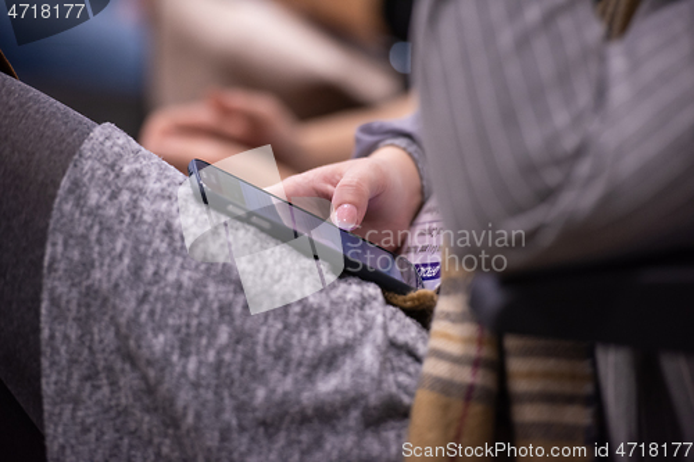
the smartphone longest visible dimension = 0.135 m
